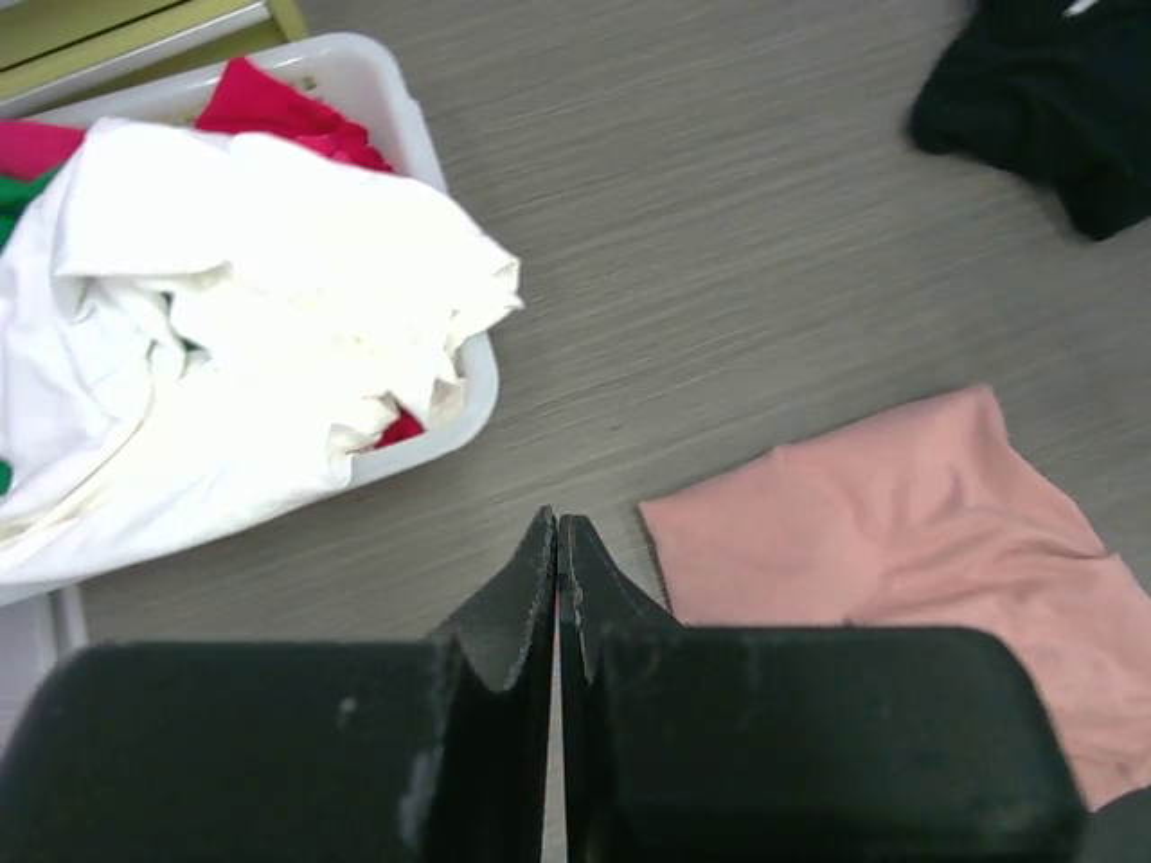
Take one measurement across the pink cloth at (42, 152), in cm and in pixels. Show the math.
Actual size ≈ 2.8 cm
Edge pixels: (42, 123), (42, 173)
Size in the image = 173 − 123 = 50 px
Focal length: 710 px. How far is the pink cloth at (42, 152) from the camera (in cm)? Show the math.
Depth = focal length × actual size / size in the image = 710 × 2.8 / 50 = 39.8 cm
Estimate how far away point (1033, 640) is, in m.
0.382
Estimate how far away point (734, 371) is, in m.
0.456
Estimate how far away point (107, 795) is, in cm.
3.0
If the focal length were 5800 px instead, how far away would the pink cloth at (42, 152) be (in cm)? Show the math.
Depth = focal length × actual size / size in the image = 5800 × 2.8 / 50 = 324.8 cm
